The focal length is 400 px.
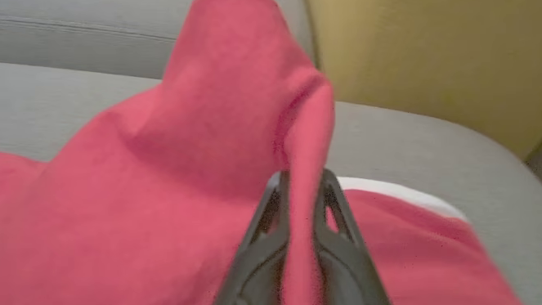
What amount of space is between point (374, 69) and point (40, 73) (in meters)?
0.309

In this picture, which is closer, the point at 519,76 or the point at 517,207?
the point at 517,207

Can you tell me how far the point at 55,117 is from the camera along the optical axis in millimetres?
272

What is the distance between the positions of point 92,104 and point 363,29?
0.275m

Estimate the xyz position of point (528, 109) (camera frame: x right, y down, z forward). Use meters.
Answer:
(0.301, -0.051, 0.450)

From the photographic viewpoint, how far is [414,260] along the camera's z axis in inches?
7.38

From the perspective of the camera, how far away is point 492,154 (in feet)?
1.136

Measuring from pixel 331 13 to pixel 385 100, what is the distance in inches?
5.39

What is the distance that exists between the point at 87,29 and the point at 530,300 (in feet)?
1.474

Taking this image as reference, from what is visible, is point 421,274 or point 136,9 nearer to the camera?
point 421,274

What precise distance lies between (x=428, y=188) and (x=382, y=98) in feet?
0.576

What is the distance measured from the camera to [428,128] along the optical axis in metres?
0.359

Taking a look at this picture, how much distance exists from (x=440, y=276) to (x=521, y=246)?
0.129m

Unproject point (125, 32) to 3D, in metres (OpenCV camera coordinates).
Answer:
(-0.150, -0.125, 0.428)

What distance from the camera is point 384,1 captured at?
38.8 centimetres

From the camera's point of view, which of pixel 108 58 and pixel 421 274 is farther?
pixel 108 58

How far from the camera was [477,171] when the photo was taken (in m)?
0.320

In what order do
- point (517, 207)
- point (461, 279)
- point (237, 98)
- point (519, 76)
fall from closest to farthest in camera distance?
point (237, 98), point (461, 279), point (517, 207), point (519, 76)

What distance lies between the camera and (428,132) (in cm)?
35.1

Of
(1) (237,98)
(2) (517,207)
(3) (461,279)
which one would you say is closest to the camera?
(1) (237,98)

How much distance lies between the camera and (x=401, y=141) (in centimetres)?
32.8

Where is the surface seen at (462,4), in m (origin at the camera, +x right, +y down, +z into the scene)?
(0.176, -0.136, 0.358)

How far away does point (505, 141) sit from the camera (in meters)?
0.487
